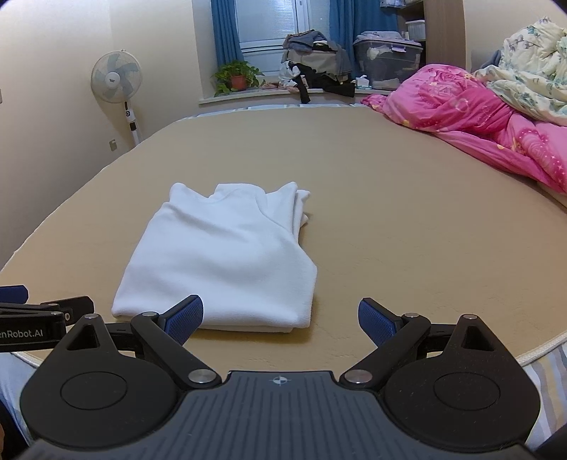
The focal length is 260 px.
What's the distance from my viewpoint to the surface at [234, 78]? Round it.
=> Its depth is about 2.06 m.
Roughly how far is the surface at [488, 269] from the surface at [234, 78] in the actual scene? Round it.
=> They're about 2.41 m apart.
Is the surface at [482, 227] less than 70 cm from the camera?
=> yes
